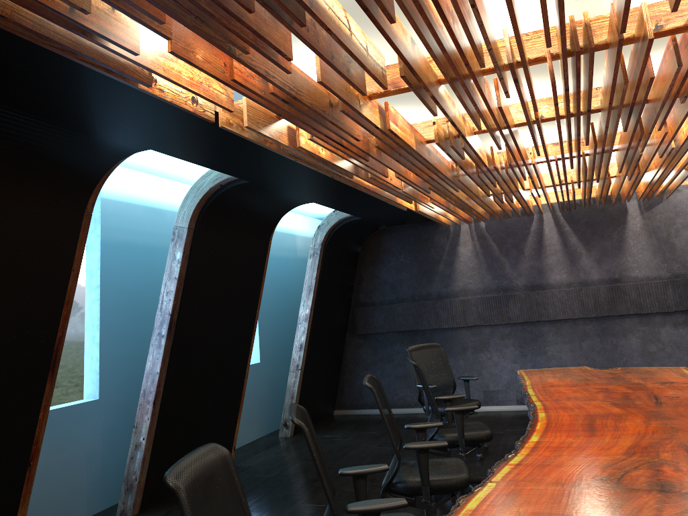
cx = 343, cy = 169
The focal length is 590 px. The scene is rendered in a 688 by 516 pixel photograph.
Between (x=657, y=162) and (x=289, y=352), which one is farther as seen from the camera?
(x=289, y=352)

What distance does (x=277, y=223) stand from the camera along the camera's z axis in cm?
739

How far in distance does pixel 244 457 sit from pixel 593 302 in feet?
18.0

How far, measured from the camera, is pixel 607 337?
875 centimetres

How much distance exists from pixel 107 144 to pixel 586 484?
3.64 meters

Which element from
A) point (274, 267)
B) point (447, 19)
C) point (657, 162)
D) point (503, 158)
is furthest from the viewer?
point (274, 267)

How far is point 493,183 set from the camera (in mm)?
6439

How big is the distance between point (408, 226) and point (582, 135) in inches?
146

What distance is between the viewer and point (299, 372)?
341 inches

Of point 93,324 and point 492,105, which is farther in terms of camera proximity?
point 93,324

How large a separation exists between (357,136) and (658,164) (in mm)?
3959

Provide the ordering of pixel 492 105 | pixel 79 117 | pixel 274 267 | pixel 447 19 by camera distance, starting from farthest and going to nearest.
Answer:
pixel 274 267, pixel 492 105, pixel 79 117, pixel 447 19

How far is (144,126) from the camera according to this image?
13.1 feet

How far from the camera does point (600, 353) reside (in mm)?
8739

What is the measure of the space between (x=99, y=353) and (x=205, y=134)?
322 cm

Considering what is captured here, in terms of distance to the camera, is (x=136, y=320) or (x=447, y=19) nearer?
(x=447, y=19)

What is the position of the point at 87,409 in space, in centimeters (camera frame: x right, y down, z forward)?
(-254, 238, 585)

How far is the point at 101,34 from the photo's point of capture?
245 cm

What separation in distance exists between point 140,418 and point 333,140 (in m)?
3.54

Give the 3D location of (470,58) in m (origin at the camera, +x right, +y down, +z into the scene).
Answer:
(0.69, -0.61, 3.21)

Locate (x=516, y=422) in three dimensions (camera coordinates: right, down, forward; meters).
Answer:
(2.39, 3.50, 8.17)

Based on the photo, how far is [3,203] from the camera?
398cm

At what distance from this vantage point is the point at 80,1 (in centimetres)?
226
